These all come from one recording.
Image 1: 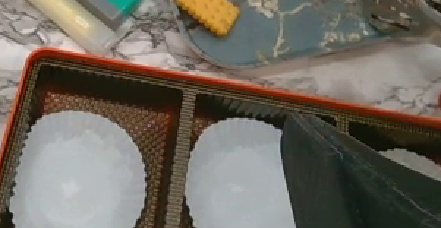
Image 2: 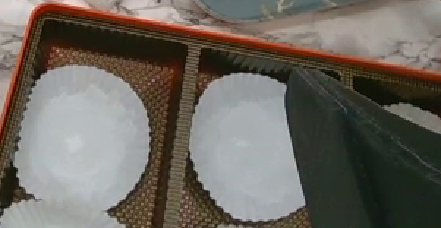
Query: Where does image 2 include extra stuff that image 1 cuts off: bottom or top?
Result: Bottom
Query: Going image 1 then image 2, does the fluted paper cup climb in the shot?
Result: Yes
